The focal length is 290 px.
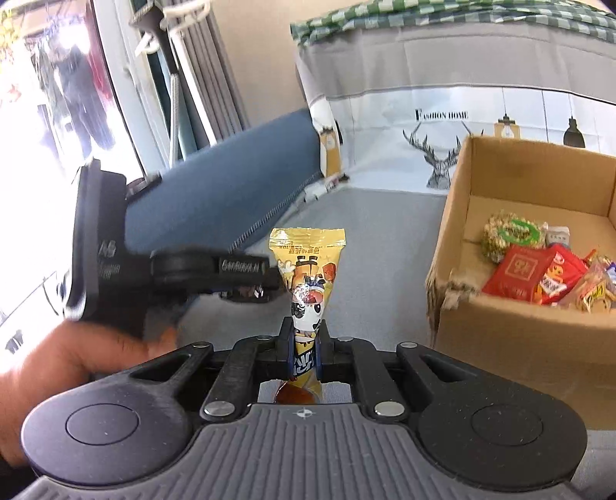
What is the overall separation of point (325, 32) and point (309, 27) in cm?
4.5

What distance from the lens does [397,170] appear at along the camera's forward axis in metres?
0.600

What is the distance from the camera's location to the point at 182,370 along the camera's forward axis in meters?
0.071

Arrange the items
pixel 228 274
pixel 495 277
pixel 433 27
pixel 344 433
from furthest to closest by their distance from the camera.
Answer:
pixel 433 27
pixel 495 277
pixel 228 274
pixel 344 433

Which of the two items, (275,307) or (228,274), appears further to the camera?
(275,307)

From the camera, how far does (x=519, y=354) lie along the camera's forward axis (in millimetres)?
137

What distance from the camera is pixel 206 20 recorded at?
77.0 centimetres

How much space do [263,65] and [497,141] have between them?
87.6 cm

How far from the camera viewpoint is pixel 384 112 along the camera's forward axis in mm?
604

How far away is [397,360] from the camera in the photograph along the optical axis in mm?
84

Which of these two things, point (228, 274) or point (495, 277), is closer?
point (228, 274)

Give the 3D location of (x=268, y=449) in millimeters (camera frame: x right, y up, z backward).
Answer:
(-7, -36, -44)

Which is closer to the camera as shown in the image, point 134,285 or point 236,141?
point 134,285

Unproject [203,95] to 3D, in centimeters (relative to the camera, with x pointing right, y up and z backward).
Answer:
(-35.5, 56.5, -84.6)

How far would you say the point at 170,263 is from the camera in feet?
0.473

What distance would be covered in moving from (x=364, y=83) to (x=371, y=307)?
0.561 m

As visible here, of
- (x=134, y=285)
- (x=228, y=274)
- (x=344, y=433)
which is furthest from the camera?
(x=228, y=274)

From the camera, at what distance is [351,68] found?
1.951 ft

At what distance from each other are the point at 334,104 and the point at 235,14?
637mm

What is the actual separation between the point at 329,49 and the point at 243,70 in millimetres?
480

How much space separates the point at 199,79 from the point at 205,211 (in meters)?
0.745

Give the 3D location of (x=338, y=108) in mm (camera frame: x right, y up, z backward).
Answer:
(86, 375, -654)

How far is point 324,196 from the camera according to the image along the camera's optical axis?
59.3 centimetres
